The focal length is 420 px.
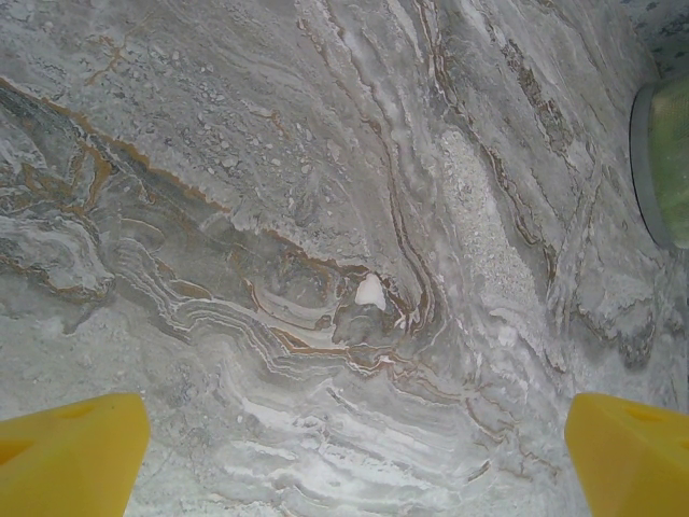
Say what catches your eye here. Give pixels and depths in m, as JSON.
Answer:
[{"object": "marble table", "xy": [322, 163], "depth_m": 0.208}]

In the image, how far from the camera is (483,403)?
27.8 cm

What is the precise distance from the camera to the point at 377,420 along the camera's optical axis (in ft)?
0.72

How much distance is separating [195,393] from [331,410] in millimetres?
67

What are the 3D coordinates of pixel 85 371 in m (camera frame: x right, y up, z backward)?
(-0.089, -0.038, -0.141)

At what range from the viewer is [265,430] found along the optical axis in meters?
0.18

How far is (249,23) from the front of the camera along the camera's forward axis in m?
0.19

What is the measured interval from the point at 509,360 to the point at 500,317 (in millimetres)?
33

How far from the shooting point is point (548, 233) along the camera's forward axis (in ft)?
1.14

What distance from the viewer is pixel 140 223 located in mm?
155

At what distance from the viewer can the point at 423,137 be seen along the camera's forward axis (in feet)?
0.84

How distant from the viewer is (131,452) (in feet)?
0.29

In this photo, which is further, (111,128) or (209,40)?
(209,40)

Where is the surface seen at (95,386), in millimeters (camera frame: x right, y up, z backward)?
(-87, -43, -143)

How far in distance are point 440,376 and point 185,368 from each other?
0.15 meters

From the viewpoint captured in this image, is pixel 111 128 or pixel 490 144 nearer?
pixel 111 128

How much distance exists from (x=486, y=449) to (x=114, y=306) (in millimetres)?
241
